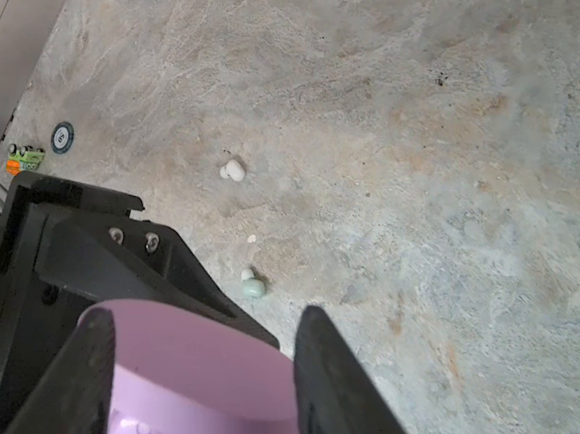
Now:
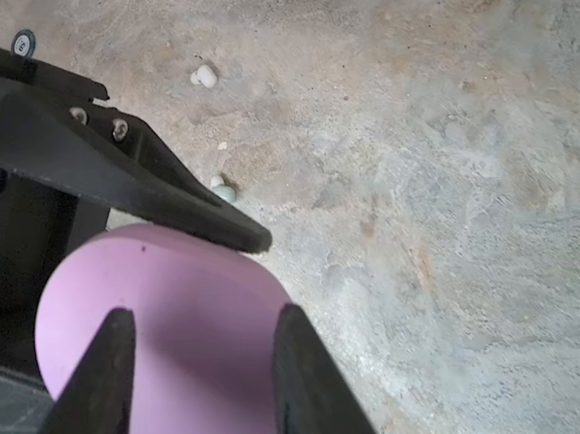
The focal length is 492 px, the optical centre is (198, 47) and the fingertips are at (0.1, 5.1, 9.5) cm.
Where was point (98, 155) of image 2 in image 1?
[131, 274]
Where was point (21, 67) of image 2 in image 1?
[70, 191]
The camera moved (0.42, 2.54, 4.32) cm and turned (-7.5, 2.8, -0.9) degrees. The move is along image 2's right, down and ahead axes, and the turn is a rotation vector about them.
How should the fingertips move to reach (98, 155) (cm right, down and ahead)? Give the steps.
Match in image 1: (131, 274)
Lens distortion: small, but non-square pixels can throw off triangulation
Depth by eye ≈ 12.4 cm
Right of the camera ≈ -2.5 cm
Down from the camera ≈ 2.5 cm
From the fingertips = (right, down, depth) − fingertips = (-2.5, 2.5, 12.4) − (0.1, 5.1, 9.5) = (-2.6, -2.6, 2.9) cm
Would closing now pinch that exact spot? no
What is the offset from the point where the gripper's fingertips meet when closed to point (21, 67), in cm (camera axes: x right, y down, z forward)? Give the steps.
Match in image 1: (70, 191)
Lens distortion: small, but non-square pixels can throw off triangulation
Depth by eye ≈ 15.7 cm
Right of the camera = (x − centre x) × depth ÷ focal length = (21 − 198) × 15.7 ÷ 492 = -5.6 cm
Down from the camera = (y − centre y) × depth ÷ focal length = (67 − 47) × 15.7 ÷ 492 = 0.6 cm
From the fingertips = (right, down, depth) − fingertips = (-5.6, 0.6, 15.7) − (0.1, 5.1, 9.5) = (-5.7, -4.5, 6.2) cm
Would closing now pinch that exact spot? no
